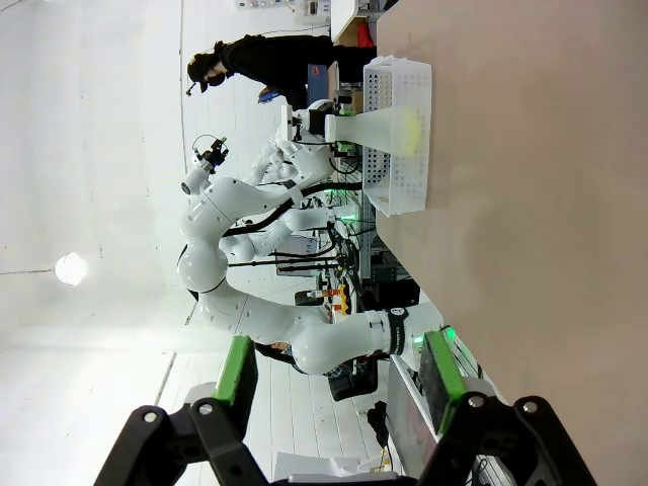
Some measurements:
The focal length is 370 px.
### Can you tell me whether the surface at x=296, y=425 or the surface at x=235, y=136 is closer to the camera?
The surface at x=296, y=425

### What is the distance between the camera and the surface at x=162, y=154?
About 12.9 ft

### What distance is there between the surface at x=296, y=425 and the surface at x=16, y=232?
About 14.0 ft

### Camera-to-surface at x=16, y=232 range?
About 11.7 ft

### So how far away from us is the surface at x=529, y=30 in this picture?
About 1.0 ft

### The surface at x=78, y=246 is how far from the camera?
About 13.0 ft

